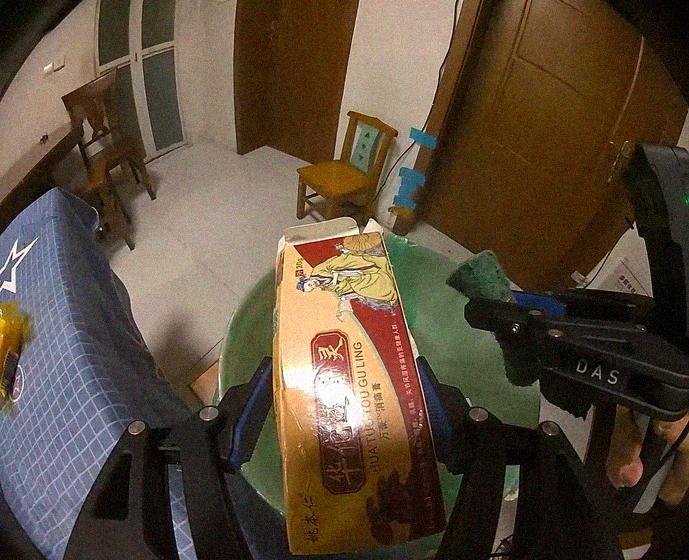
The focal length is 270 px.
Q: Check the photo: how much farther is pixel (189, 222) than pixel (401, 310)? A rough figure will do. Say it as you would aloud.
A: one thousand fifty-five millimetres
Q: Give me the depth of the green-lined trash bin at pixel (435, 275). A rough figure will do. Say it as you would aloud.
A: two hundred twenty-six millimetres
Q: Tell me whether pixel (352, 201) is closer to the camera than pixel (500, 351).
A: no
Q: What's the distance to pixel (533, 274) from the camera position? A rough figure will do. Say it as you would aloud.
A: one thousand one hundred four millimetres
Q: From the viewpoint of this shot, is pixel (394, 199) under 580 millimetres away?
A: no
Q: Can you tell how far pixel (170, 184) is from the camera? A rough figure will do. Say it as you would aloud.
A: one thousand three hundred sixty millimetres
